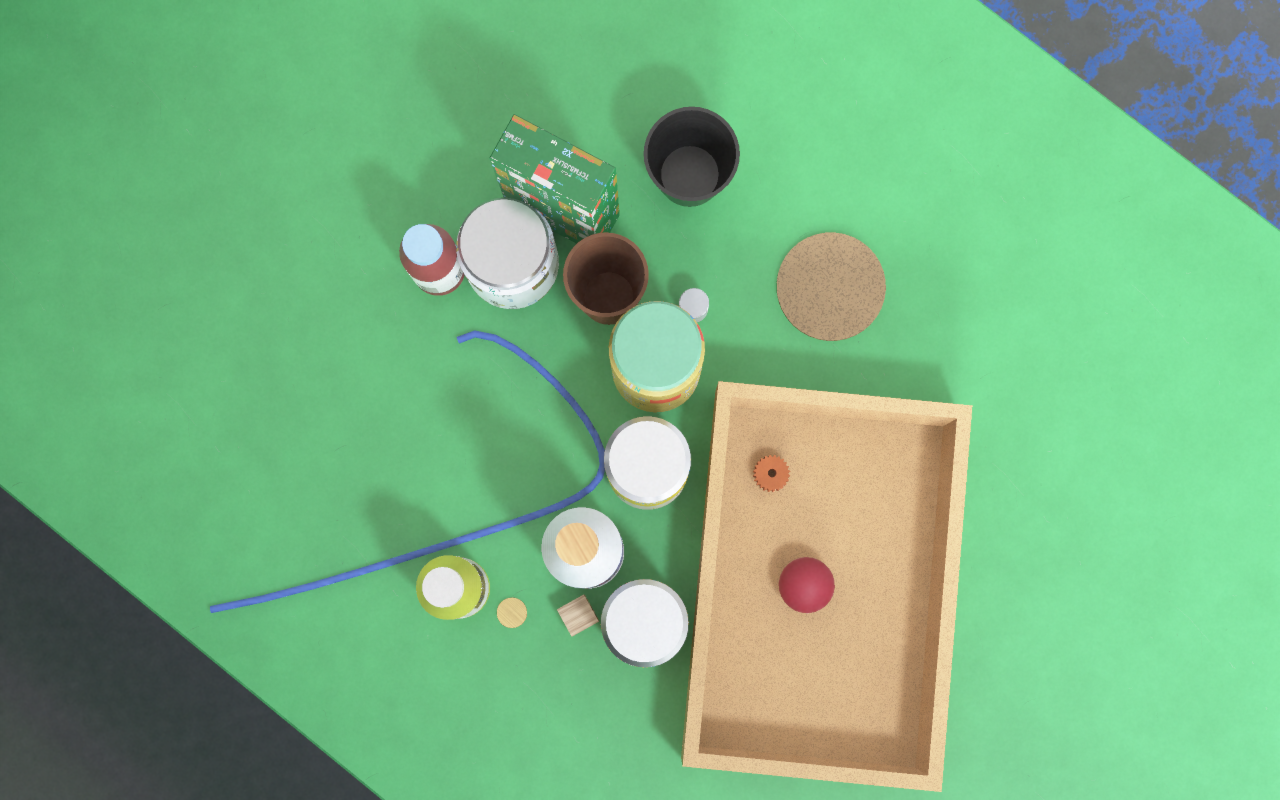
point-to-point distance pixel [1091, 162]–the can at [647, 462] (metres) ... 0.5
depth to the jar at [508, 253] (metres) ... 1.5
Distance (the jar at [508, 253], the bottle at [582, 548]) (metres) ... 0.3
